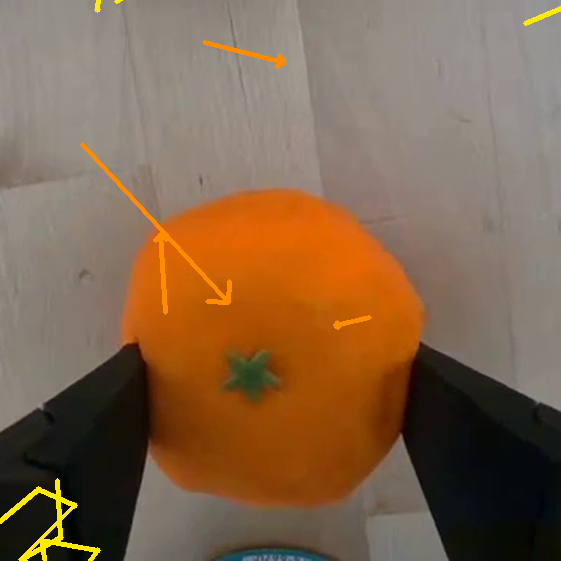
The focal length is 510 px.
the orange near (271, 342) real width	5.7cm
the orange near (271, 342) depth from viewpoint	9.2cm
